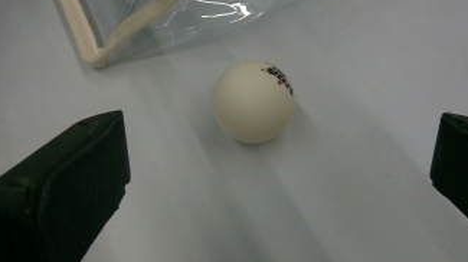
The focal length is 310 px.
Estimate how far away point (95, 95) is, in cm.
17.3
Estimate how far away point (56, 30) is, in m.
0.20
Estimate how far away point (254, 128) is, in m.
0.14
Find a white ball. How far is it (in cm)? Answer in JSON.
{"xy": [254, 101], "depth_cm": 13.5}
